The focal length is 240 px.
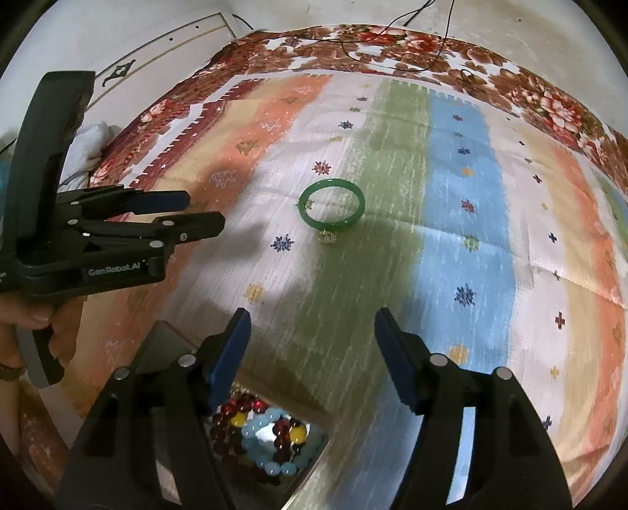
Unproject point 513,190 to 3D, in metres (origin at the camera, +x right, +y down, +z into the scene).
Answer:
(0.284, -0.091, 0.248)

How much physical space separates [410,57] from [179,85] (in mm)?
763

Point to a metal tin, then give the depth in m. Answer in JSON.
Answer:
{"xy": [271, 439], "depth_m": 0.149}

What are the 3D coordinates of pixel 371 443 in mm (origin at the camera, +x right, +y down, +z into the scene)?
(46, 150, 143)

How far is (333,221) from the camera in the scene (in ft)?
0.837

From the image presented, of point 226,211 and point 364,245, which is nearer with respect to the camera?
point 364,245

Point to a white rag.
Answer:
(92, 145)

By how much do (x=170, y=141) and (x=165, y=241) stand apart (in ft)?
1.435

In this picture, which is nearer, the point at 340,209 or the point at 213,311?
the point at 213,311

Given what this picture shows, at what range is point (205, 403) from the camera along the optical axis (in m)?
0.061

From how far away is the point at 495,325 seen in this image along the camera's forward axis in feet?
0.574

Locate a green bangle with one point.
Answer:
[332,204]

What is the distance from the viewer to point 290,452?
14.2 centimetres

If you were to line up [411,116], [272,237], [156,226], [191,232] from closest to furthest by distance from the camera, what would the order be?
[156,226] < [191,232] < [272,237] < [411,116]

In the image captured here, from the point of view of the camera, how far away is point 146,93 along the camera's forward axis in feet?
1.797

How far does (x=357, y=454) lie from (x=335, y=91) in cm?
56.3

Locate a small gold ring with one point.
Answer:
(328, 236)

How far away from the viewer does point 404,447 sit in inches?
5.35

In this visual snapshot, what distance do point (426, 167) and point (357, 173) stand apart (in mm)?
96

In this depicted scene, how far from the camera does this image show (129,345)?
194 millimetres

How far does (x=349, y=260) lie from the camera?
230mm
